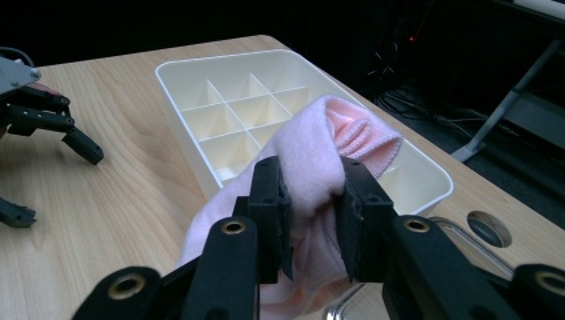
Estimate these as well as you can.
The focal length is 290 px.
Q: which is nearer, the spot at (80, 135) or the spot at (239, 70)
A: The spot at (80, 135)
Q: Which one is less deep in the scene, the spot at (24, 92) or the spot at (165, 120)?
A: The spot at (24, 92)
Q: Could you estimate how far the spot at (227, 164) is from the camera in inches?
A: 13.2 in
Q: How far away from the viewer does the spot at (51, 127) sit in inches?
A: 11.0 in
Q: How far from the camera would you say the spot at (224, 272) is in inches?
A: 2.1 in
Q: Report the point-to-point distance between the spot at (24, 92) and the spot at (227, 164). (in inches)
A: 7.8 in
